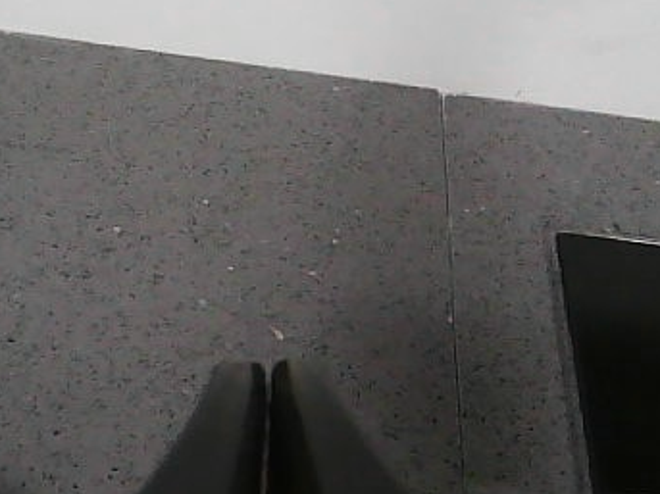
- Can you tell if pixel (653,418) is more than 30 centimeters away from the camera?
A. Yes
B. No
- A
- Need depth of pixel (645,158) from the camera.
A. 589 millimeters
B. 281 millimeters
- A
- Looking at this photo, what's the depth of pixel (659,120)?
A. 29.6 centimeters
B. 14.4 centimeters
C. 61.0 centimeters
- C
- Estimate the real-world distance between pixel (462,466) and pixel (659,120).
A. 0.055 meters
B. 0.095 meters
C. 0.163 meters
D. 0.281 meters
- D
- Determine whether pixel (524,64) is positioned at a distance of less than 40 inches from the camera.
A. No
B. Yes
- B
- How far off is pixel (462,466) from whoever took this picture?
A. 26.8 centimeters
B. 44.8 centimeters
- B
